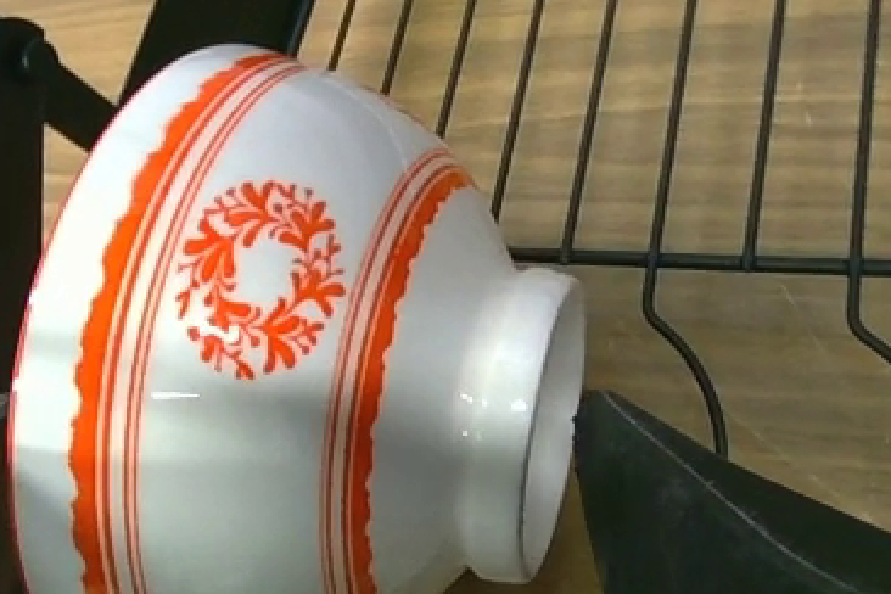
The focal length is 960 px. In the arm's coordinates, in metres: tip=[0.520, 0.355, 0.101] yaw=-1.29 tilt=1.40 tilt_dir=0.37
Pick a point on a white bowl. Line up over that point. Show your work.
White bowl: pixel (295, 395)
Spot straight below the gripper: (303, 418)
Error right in the image ~ 0.013 m
Error up in the image ~ -0.008 m, after correcting for the viewing angle (in raw pixels, the point is above the landing spot)
Image right, in the arm's axes = (cos(yaw), sin(yaw)) = (cos(-1.29), sin(-1.29)) = (0.277, -0.961)
Image up, in the arm's axes = (-sin(yaw), cos(yaw)) = (0.961, 0.277)
Move = error right * image right + error up * image up = 0.013 * (0.277, -0.961) + (-0.008) * (0.961, 0.277) = (-0.004, -0.015) m
Target = tip + move = (0.520, 0.355) + (-0.004, -0.015) = (0.516, 0.340) m
Length of the move = sqrt((-0.004)**2 + (-0.015)**2) = 0.016 m
Lined up before the move (within 0.02 m)? 0.016 < 0.02, so yes
